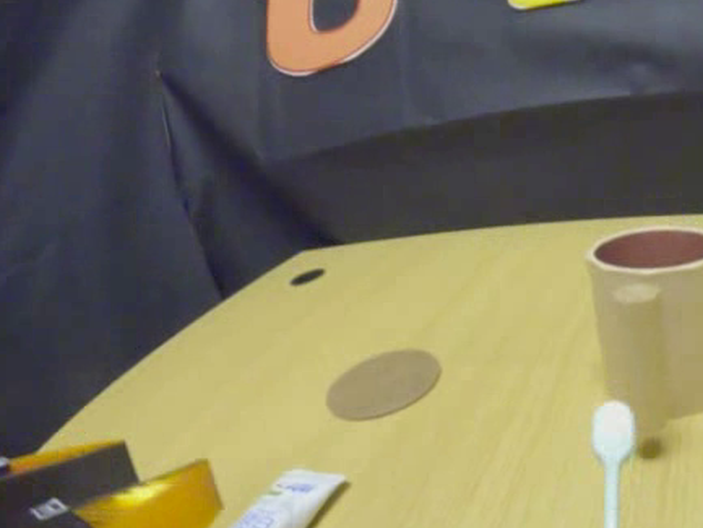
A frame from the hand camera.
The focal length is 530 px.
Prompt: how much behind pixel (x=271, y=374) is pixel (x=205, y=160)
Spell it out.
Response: fifty-one centimetres

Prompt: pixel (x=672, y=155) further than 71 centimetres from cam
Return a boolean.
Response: false

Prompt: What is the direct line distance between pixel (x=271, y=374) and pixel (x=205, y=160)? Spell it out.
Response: sixty-five centimetres

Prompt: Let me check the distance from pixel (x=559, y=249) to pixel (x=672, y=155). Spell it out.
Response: twenty-one centimetres

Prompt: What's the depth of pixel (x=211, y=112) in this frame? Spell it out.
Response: ninety-five centimetres

